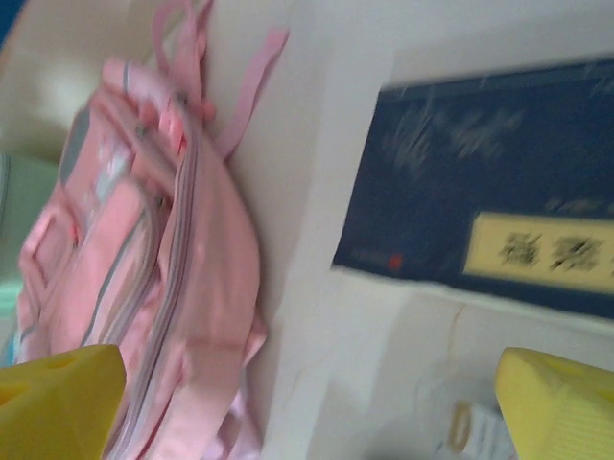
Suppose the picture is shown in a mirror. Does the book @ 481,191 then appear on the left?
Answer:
yes
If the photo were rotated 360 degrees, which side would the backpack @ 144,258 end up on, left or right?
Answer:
left
